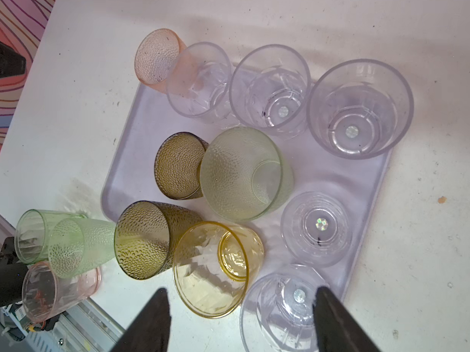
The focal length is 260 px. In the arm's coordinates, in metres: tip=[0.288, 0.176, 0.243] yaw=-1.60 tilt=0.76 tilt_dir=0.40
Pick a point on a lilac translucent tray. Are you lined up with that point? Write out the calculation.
Lilac translucent tray: pixel (350, 179)
Going straight down, the gripper lands at: (307, 241)
Offset right in the picture: about 0.052 m
Offset up in the picture: about 0.065 m
Picture right, in the arm's axes = (cos(yaw), sin(yaw)) = (cos(-1.60), sin(-1.60)) = (-0.029, -1.000)
Picture up, in the arm's axes = (-sin(yaw), cos(yaw)) = (1.000, -0.029)
Move = offset right * picture right + offset up * picture up = 0.052 * (-0.029, -1.000) + 0.065 * (1.000, -0.029) = (0.063, -0.054) m
Target = tip + move = (0.288, 0.176) + (0.063, -0.054) = (0.351, 0.122) m
Distance to move = sqrt(0.063^2 + (-0.054)^2) = 0.083 m
Lined up (within 0.02 m)? 0.083 >= 0.02, so no
